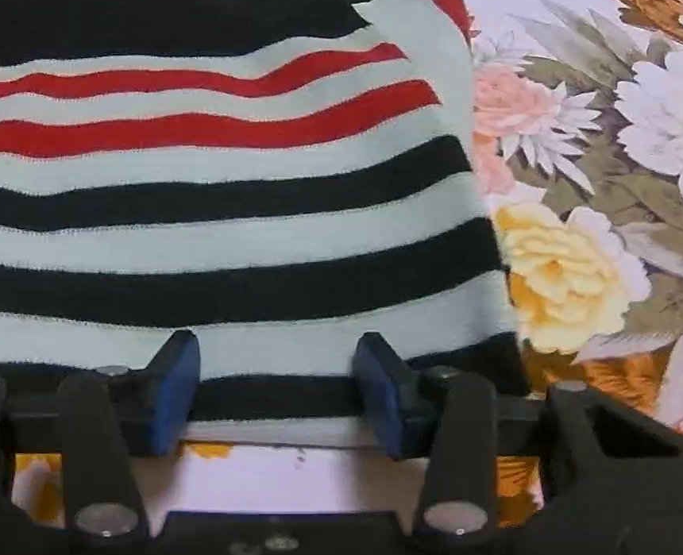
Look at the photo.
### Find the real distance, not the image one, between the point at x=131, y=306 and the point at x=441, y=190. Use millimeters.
Straight-line distance, the point at x=131, y=306 to the point at x=441, y=190: 104 millimetres.

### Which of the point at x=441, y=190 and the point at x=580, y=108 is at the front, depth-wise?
In this photo, of the point at x=441, y=190 and the point at x=580, y=108, the one closer to the camera is the point at x=441, y=190.

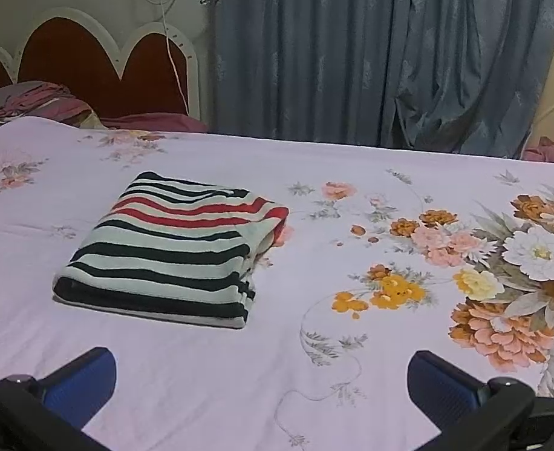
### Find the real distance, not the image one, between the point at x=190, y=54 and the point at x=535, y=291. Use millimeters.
Straight-line distance, the point at x=190, y=54 to the point at x=535, y=291: 1797 millimetres.

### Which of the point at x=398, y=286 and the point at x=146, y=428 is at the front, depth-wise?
In this photo, of the point at x=398, y=286 and the point at x=146, y=428, the one closer to the camera is the point at x=146, y=428.

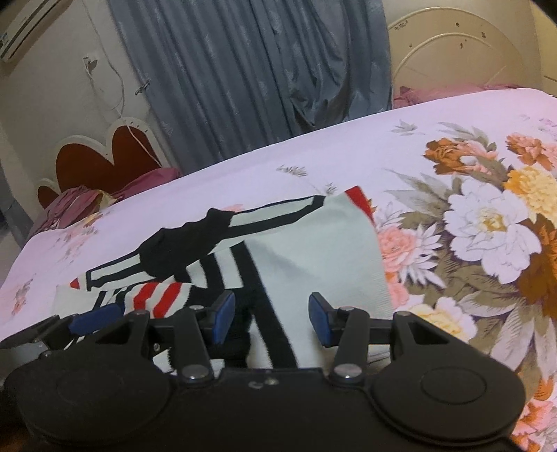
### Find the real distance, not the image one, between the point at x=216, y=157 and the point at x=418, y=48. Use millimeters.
Straight-line distance, the point at x=216, y=157 to the point at x=418, y=48: 1491 millimetres.

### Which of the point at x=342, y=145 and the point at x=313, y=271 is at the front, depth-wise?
In this photo, of the point at x=342, y=145 and the point at x=313, y=271, the one closer to the camera is the point at x=313, y=271.

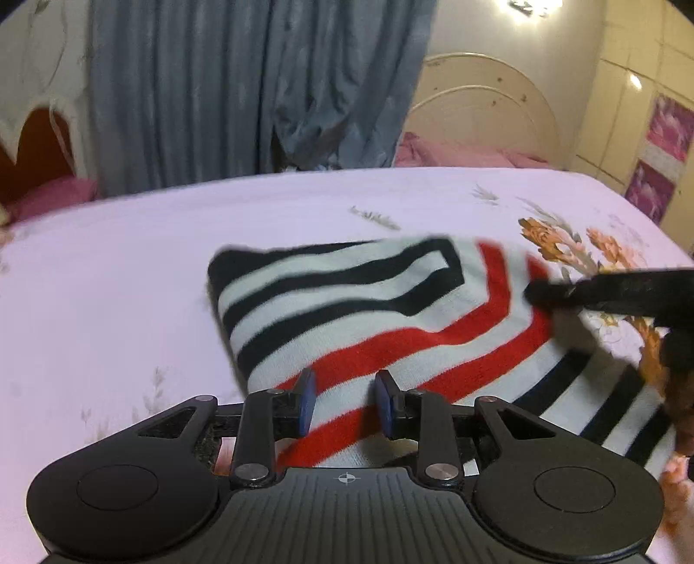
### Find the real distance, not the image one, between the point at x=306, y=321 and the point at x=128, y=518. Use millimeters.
Straight-line distance, the point at x=306, y=321 to the point at x=128, y=518: 140 millimetres.

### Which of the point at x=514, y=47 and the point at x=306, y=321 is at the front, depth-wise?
In this photo, of the point at x=514, y=47 and the point at x=306, y=321, the one closer to the camera is the point at x=306, y=321.

